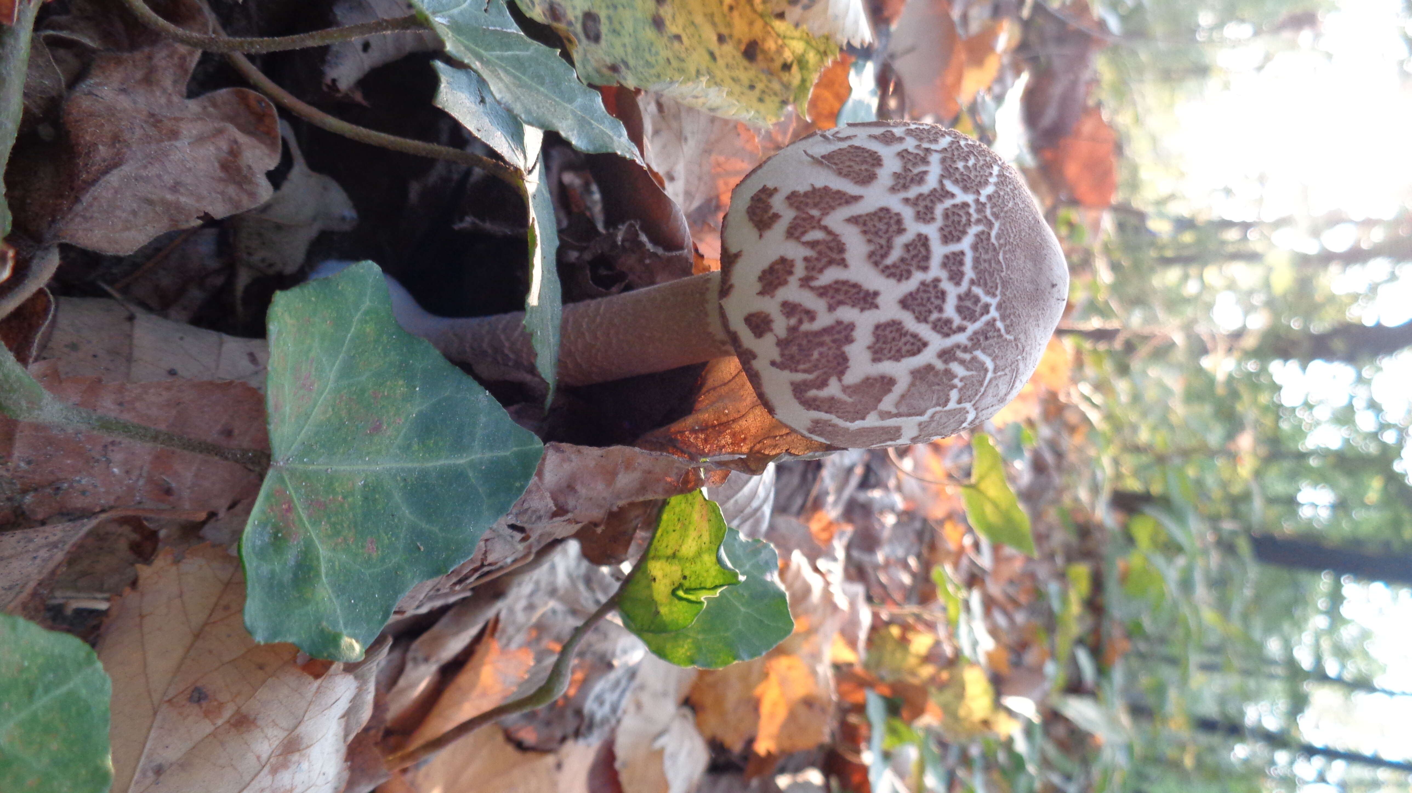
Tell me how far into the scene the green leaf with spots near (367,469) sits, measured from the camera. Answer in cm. 13.4 cm
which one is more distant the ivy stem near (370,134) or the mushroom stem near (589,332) the mushroom stem
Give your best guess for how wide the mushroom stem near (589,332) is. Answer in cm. 1.6 cm
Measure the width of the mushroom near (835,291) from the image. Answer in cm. 5.3 cm
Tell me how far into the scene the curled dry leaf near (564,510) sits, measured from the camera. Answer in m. 0.161 m
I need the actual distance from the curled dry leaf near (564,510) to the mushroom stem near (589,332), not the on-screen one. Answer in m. 0.041 m
